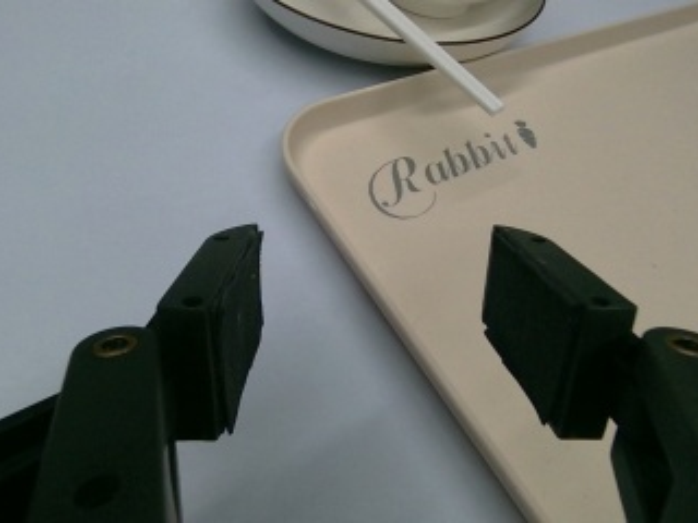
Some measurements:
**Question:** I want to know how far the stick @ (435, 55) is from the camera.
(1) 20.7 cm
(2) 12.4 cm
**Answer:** (1) 20.7 cm

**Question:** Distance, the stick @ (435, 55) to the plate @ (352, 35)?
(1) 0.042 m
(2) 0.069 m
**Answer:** (1) 0.042 m

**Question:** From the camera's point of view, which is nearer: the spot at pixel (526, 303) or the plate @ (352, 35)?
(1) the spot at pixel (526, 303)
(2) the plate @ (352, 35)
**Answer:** (1) the spot at pixel (526, 303)

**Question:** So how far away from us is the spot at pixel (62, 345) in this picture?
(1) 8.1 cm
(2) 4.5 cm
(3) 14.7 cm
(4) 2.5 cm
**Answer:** (3) 14.7 cm

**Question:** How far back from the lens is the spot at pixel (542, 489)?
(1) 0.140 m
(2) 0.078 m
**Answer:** (1) 0.140 m

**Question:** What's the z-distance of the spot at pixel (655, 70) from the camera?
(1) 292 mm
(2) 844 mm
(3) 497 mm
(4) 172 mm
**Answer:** (1) 292 mm

